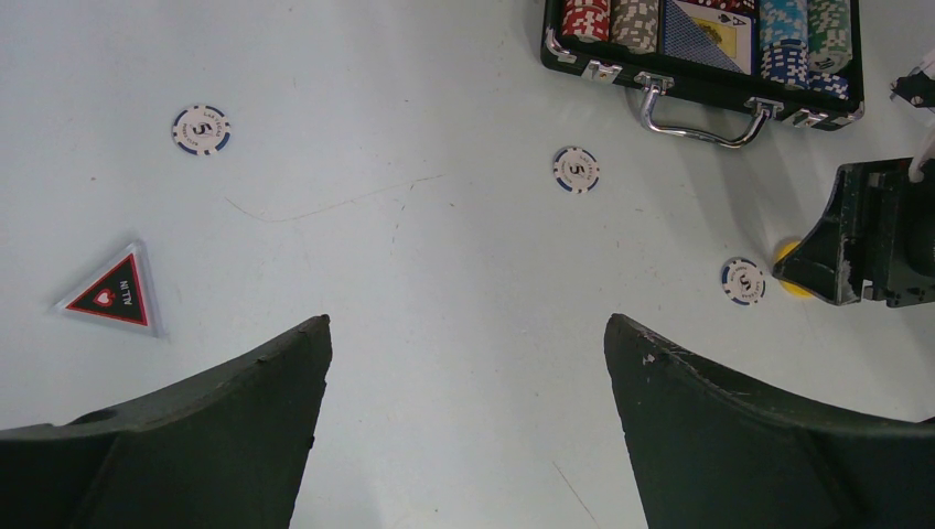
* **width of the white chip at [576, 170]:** 0.040 m.
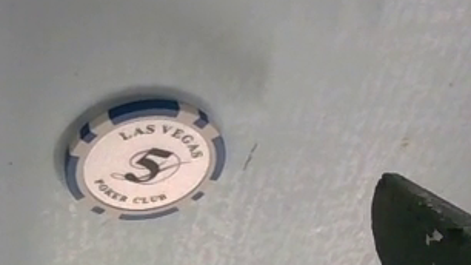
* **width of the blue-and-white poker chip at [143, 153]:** 0.040 m.
